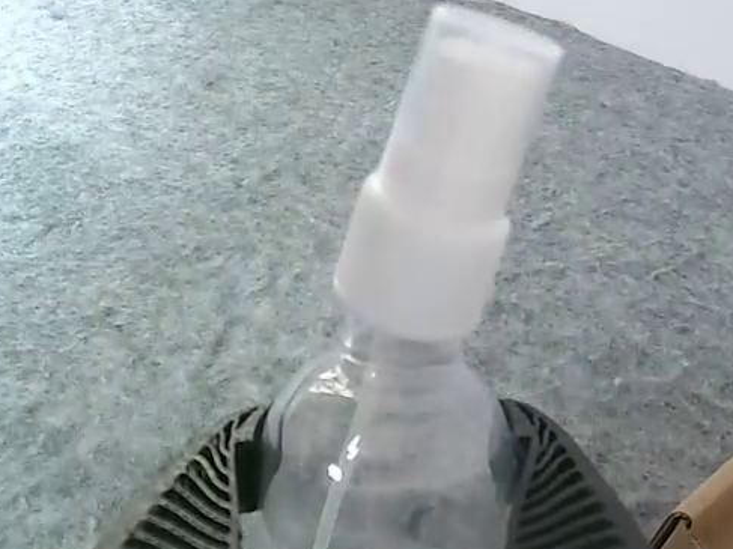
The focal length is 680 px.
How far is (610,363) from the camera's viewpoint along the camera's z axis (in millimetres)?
248

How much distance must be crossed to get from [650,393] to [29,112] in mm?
325

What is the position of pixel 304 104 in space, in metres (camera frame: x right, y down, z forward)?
(-0.032, -0.088, 0.355)

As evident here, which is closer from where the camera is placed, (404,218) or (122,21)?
(404,218)

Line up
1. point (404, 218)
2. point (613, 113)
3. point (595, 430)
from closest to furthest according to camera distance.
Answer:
point (404, 218) < point (595, 430) < point (613, 113)

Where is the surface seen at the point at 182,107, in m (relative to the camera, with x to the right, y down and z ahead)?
(-0.093, -0.085, 0.357)

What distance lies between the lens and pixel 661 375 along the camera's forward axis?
243 millimetres

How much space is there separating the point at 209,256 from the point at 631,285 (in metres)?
0.175

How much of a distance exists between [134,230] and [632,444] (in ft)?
0.720

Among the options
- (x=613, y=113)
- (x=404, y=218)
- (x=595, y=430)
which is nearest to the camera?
(x=404, y=218)

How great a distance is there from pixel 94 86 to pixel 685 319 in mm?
315

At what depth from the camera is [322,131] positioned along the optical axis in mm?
340

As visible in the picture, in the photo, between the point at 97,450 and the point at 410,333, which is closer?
the point at 410,333

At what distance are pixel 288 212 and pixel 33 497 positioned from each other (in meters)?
0.146

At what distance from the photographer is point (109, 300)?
0.916 feet

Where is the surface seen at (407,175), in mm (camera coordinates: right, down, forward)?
(6, -14, 96)

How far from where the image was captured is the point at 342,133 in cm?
33.9

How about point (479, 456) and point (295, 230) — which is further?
point (295, 230)

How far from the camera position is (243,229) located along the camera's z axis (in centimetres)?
30.0

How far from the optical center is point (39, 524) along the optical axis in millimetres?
223

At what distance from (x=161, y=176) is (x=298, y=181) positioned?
0.064 m

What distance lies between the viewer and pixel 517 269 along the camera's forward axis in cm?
27.9

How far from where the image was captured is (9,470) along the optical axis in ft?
0.772
